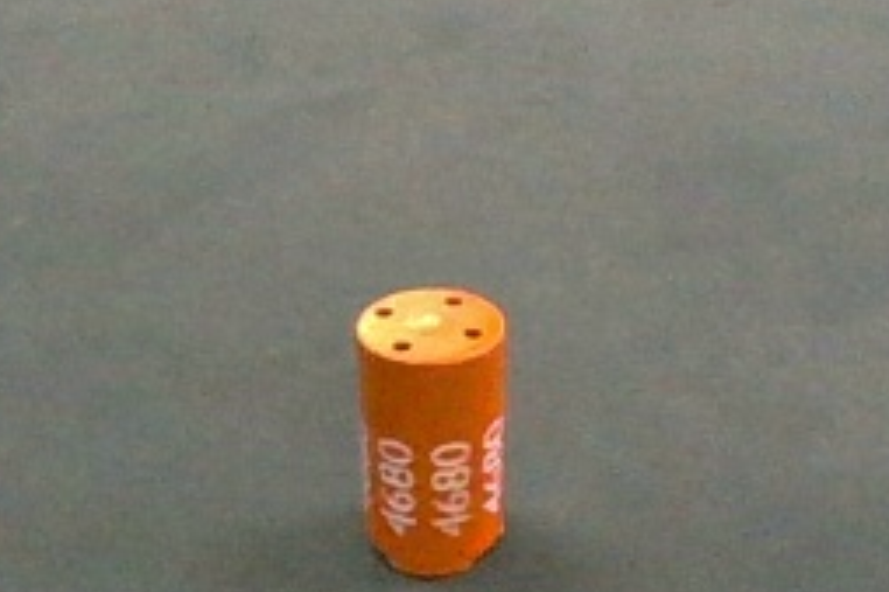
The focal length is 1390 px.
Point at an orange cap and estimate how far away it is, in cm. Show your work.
Pixel: (428, 432)
Endpoints: (432, 288), (432, 579)
Span in the image = 579 − 288 = 291 px
Real span ≈ 9.2 cm
Depth = focal length × real span ÷ span in the image = 1390 × 9.2 ÷ 291 = 43.9 cm
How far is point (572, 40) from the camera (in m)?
0.934
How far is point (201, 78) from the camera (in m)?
0.857
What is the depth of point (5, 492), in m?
0.486
